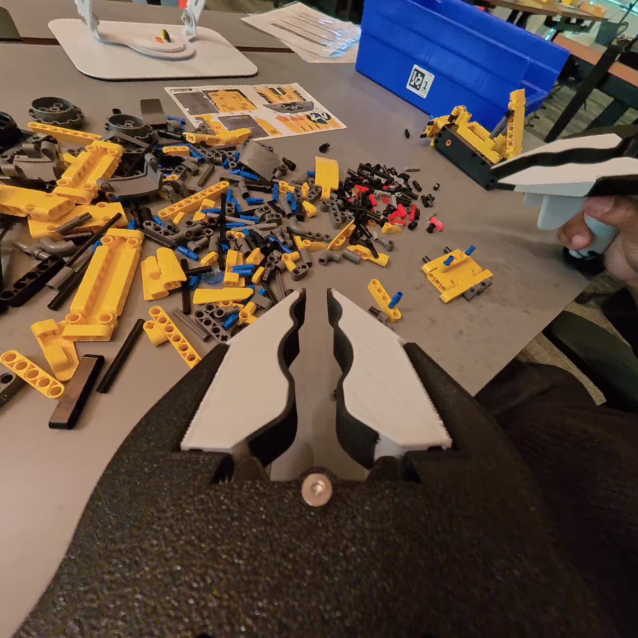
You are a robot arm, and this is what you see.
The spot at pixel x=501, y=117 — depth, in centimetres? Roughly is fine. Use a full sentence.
From where the picture was taken, the spot at pixel x=501, y=117 is about 38 cm away.
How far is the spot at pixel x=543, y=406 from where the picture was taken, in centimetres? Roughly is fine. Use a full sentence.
Looking through the camera, the spot at pixel x=543, y=406 is about 25 cm away.
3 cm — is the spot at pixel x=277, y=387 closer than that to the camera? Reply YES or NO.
NO
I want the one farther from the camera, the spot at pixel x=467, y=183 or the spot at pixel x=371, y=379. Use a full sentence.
Given the spot at pixel x=467, y=183 and the spot at pixel x=371, y=379, the farther one from the lens is the spot at pixel x=467, y=183.
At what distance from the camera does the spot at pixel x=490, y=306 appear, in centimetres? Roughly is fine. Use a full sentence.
From where the picture was taken, the spot at pixel x=490, y=306 is about 24 cm away.
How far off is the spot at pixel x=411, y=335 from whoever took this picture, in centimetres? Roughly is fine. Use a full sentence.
The range from the camera to the spot at pixel x=411, y=335 is 21 cm.
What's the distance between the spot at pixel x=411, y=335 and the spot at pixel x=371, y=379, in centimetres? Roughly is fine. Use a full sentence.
From the spot at pixel x=411, y=335 to the spot at pixel x=371, y=379 it is 14 cm.
